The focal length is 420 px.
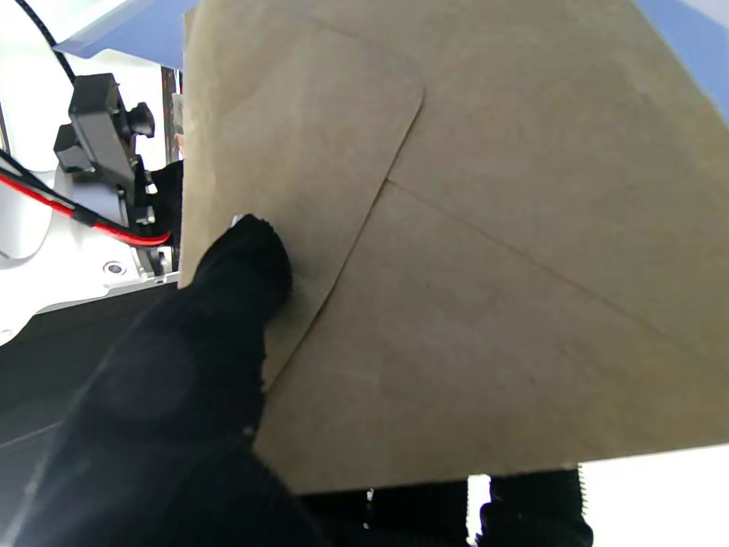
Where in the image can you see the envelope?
(532, 265)

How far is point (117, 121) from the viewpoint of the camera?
0.185 meters

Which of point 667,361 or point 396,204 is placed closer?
point 667,361

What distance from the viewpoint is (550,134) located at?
0.107 metres

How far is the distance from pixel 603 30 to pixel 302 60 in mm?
82

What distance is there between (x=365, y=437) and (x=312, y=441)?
0.041ft

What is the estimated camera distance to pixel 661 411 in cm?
8.6

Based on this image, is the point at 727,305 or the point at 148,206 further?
the point at 148,206

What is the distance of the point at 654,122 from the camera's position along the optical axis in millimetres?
104

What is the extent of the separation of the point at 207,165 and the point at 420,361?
8.9 cm

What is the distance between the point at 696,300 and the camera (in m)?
0.091

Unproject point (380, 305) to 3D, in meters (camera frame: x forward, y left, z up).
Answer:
(0.101, -0.003, -0.008)

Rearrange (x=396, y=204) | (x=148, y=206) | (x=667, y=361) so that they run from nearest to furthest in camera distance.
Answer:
(x=667, y=361) < (x=396, y=204) < (x=148, y=206)

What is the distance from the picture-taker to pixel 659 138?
0.103m

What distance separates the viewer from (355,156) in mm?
115

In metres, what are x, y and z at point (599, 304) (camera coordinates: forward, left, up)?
(0.094, -0.050, -0.007)

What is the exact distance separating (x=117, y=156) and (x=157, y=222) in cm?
4.5

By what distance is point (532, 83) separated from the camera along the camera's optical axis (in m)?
0.112
